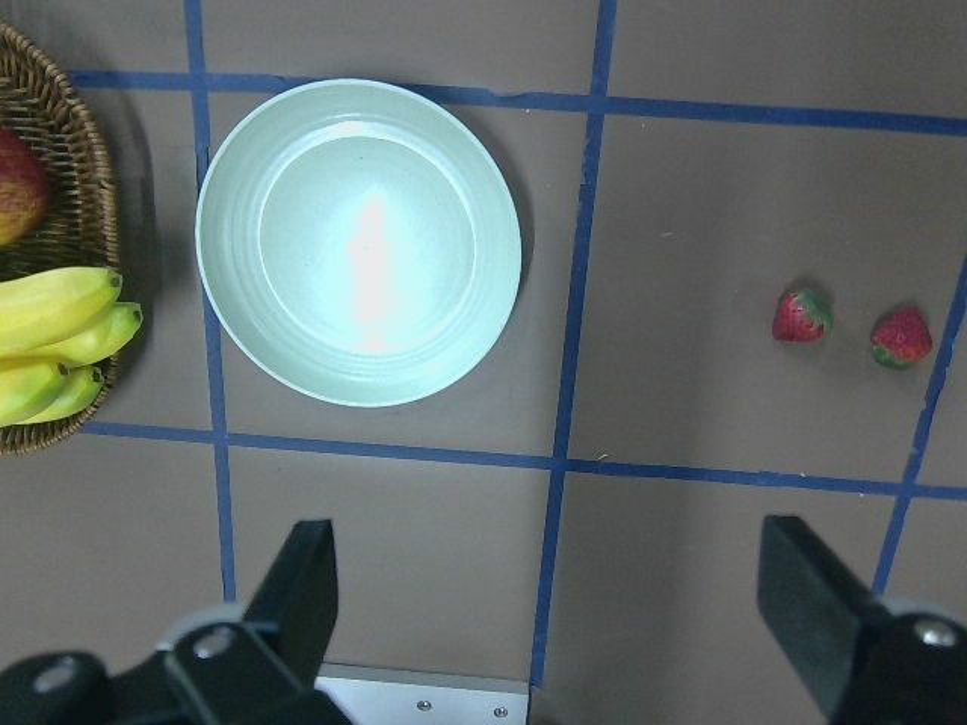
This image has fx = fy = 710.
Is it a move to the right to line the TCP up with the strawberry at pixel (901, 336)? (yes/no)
yes
